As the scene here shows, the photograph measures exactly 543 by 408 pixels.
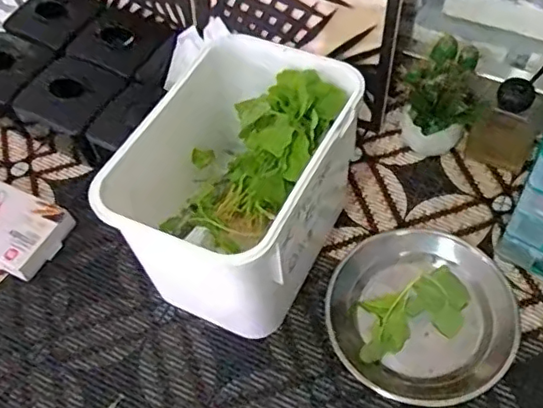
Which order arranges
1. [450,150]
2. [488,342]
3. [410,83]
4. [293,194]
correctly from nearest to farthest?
[293,194] < [488,342] < [410,83] < [450,150]

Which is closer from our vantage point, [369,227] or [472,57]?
[472,57]

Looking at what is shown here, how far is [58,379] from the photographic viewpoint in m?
0.67

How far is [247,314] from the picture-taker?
644 millimetres

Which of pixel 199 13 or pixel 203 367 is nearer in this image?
pixel 203 367

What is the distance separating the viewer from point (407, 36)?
2.644 ft

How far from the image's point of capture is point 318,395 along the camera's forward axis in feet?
2.10

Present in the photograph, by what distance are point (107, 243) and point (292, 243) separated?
0.28 m

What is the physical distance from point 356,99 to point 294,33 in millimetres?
226

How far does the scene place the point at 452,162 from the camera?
2.601ft

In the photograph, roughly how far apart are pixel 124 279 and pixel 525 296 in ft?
1.58

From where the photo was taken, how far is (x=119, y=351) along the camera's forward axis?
0.69m

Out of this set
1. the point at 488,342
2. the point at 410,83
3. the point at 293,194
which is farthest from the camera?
the point at 410,83

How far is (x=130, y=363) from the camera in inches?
26.69

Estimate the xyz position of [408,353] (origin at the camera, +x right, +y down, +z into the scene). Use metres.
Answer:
(0.152, 0.166, 0.652)

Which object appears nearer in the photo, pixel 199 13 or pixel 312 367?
pixel 312 367

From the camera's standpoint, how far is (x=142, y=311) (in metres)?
0.71

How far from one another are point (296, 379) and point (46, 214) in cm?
38.5

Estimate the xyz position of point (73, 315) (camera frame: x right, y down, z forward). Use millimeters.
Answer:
(-237, 133, 712)

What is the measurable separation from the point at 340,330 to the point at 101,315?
28.5 centimetres

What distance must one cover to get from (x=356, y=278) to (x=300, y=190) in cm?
20.1

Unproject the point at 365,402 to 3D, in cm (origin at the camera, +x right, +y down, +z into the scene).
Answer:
(10.1, 21.3, 62.9)

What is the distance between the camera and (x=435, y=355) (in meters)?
0.65
